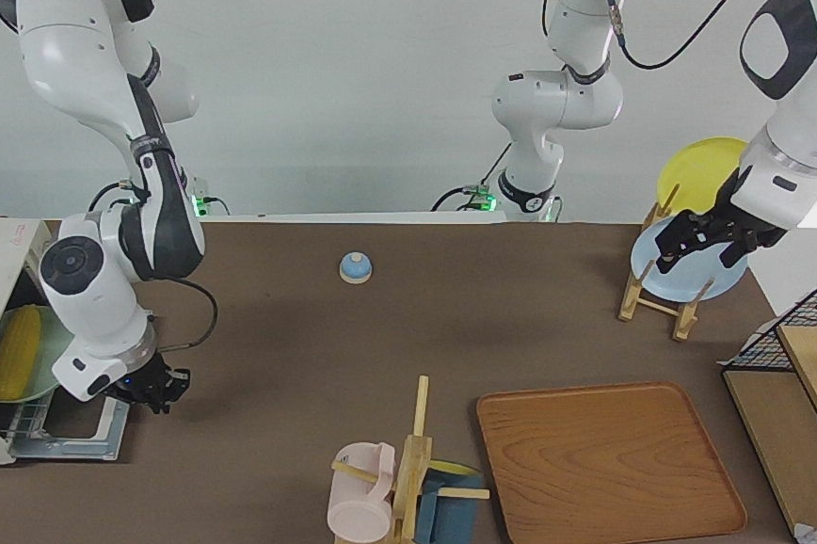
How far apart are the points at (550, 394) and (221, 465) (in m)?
0.56
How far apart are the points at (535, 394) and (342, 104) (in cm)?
110.5
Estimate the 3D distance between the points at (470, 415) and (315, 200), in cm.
122.8
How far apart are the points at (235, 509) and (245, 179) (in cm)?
131.4
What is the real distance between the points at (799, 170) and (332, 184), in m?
1.51
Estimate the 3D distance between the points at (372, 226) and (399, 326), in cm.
27.0
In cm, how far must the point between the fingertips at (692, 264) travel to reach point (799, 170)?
21.8
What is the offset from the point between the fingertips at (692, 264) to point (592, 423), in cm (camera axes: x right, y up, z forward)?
-4.8, -24.1, 19.6
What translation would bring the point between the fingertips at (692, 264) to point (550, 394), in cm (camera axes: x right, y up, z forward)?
-11.0, -19.6, 22.2
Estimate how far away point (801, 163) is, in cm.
56.5
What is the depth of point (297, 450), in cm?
94.1
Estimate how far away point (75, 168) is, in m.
1.85
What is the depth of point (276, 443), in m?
0.95
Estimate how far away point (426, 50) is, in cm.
158.2
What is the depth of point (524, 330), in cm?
108.4
